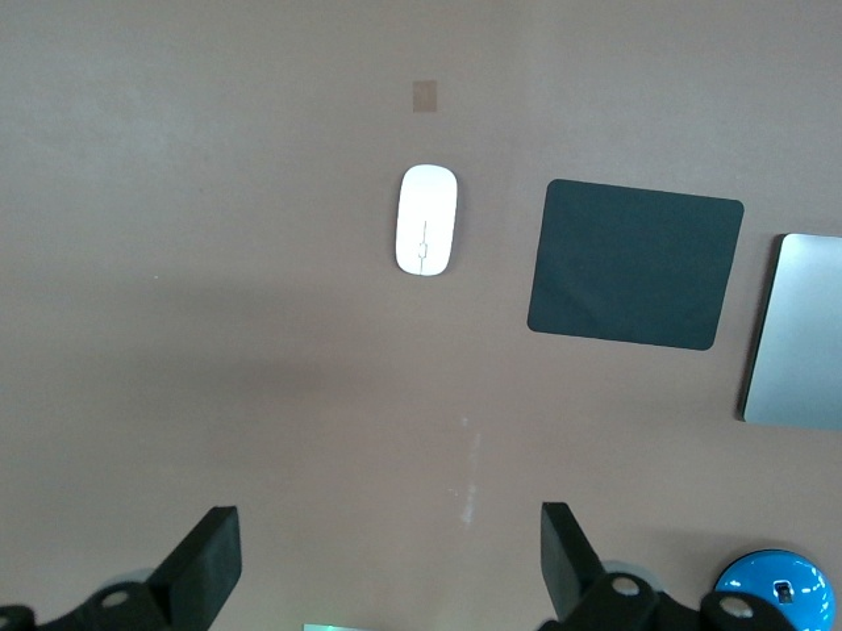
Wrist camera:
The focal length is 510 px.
Question: Not the length, the width: how wide is the mouse, in millimeters? A rough figure will do. Don't use digits.
Answer: Fifty-nine millimetres.

Question: What's the real length of the mouse, longest dimension, in millimeters? A rough figure will do. Don't use digits.
Answer: One hundred fourteen millimetres.

Question: Depth reading at the mouse, in millimeters? A rough figure will do. Don't use digits.
Answer: Five hundred nineteen millimetres.

